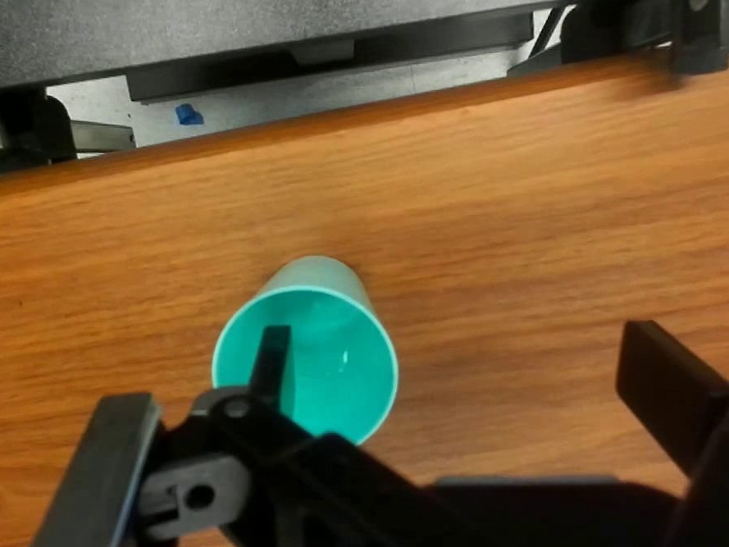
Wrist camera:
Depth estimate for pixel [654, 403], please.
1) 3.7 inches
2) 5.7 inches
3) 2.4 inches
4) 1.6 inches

2)

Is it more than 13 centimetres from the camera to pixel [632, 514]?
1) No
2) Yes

1)

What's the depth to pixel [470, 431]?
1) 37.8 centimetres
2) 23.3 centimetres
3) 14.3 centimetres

2)

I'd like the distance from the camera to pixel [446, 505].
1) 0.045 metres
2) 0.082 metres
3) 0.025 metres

2)

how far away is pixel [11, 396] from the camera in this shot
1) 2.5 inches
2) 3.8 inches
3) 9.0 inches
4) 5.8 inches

3)

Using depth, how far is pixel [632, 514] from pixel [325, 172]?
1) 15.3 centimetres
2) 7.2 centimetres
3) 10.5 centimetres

1)

